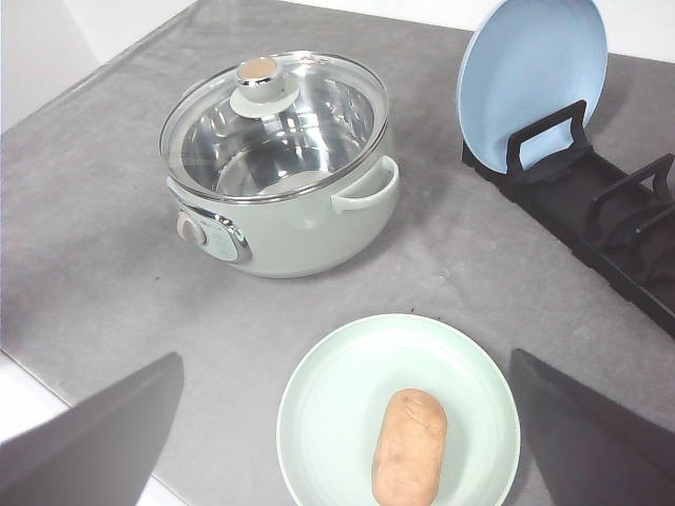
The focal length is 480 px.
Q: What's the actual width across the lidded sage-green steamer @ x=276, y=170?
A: 214 millimeters
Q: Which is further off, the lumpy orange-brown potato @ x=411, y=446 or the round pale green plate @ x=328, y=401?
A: the round pale green plate
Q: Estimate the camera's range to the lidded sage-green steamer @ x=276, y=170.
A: 582 millimeters
